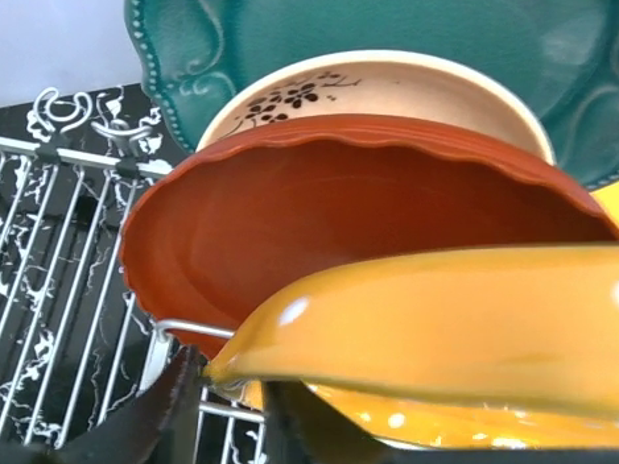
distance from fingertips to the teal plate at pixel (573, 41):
159 mm
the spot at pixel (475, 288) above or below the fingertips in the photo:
above
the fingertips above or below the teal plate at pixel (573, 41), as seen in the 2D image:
below
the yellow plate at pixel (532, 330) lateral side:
right
